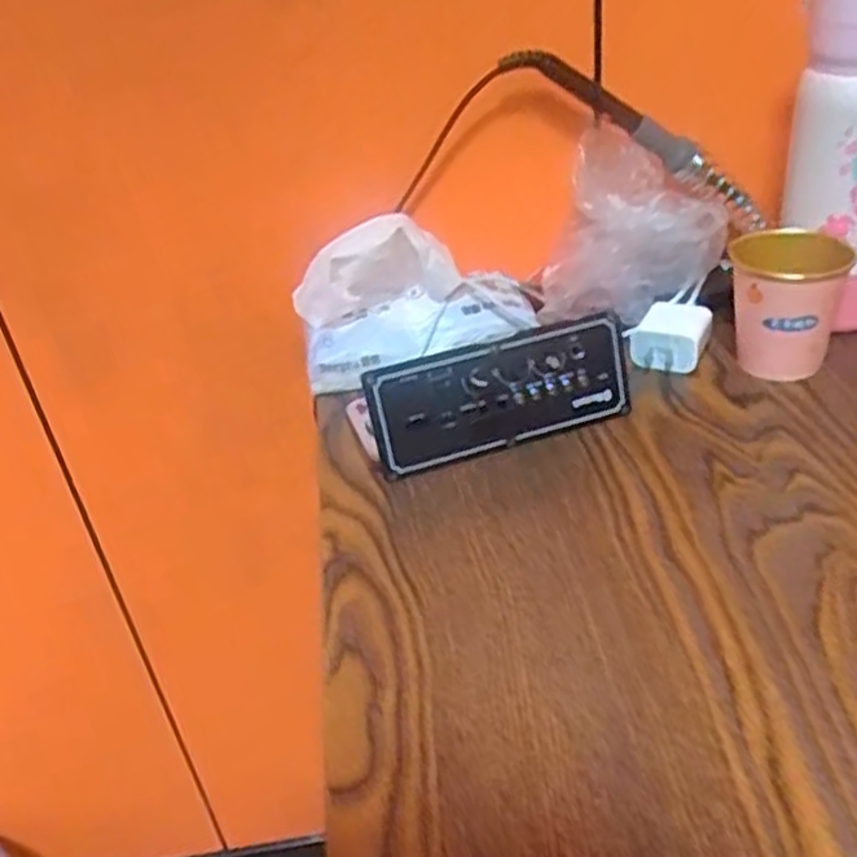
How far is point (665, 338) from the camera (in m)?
0.551
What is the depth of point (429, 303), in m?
0.538
